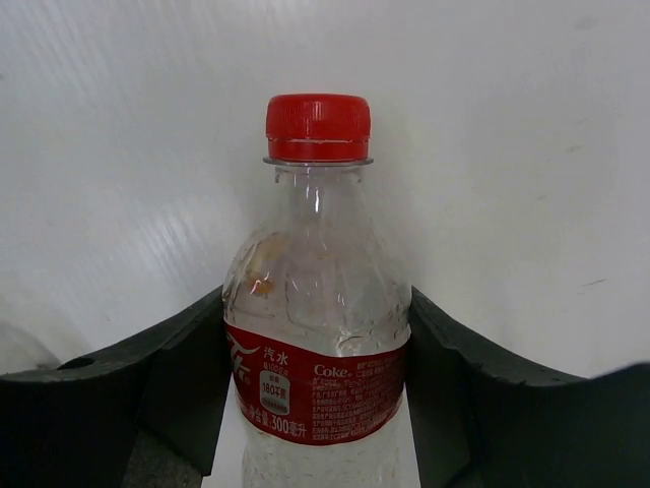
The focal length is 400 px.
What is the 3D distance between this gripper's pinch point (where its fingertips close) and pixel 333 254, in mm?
40

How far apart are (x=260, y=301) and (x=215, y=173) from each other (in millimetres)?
73

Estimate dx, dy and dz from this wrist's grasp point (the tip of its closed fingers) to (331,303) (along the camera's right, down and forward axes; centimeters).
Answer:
(0.5, -0.2, -4.2)

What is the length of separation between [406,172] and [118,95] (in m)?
0.117

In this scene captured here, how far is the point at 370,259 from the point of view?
117mm

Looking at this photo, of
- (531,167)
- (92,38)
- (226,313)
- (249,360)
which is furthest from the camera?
(531,167)

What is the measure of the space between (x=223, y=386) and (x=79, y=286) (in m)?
0.136

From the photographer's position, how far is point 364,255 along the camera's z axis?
0.381ft

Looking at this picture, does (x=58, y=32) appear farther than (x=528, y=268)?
No

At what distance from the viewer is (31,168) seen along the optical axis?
0.154 meters

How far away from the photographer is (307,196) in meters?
0.115

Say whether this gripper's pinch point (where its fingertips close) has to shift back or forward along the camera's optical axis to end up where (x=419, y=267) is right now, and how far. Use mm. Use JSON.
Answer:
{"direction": "forward", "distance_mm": 40}

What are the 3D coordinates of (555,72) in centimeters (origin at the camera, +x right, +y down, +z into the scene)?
(9.0, -6.9, 16.1)

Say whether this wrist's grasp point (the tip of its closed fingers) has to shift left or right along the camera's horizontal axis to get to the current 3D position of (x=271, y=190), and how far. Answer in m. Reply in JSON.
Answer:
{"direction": "left", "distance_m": 0.020}

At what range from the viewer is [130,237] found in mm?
169

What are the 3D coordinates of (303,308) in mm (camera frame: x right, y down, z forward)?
(-8, 18, 107)

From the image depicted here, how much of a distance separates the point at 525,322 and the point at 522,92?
0.116 m

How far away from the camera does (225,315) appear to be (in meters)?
0.119

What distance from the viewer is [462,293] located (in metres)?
0.197

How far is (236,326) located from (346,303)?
30 millimetres

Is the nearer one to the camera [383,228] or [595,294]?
[383,228]

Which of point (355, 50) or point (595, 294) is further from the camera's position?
point (595, 294)

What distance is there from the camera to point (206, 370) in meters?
0.071

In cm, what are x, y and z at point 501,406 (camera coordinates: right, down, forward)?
(1.3, 1.3, 3.1)

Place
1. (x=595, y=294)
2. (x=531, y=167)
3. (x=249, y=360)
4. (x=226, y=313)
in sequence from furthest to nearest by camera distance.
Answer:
(x=595, y=294)
(x=531, y=167)
(x=226, y=313)
(x=249, y=360)

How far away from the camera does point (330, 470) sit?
0.117 metres

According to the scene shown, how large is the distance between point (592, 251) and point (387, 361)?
0.168 m
